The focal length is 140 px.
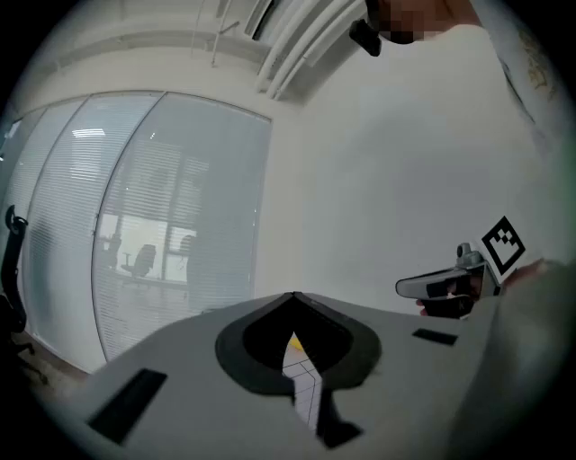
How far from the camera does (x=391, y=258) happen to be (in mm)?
413

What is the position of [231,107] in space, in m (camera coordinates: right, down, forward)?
(-0.520, -1.099, 0.925)

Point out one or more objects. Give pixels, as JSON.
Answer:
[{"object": "corn cob", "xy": [293, 341]}]

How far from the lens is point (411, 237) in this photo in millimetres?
363

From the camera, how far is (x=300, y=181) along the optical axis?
1081mm

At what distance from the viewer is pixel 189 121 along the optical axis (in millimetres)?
734

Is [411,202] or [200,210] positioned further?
[200,210]

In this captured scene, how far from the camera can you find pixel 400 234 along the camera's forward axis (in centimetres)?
40.0

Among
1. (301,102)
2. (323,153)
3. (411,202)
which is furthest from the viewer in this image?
(301,102)

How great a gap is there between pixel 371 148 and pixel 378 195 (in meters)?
0.248

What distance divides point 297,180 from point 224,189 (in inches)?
23.49

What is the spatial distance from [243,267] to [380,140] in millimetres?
1022

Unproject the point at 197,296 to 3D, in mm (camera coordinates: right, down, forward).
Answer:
(-539, 404, 658)

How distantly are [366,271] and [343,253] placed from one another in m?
0.144

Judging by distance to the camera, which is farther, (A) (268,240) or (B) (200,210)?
(A) (268,240)

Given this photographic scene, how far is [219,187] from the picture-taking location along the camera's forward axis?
81.4 cm

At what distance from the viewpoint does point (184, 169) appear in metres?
0.706

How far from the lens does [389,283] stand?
1.312 ft
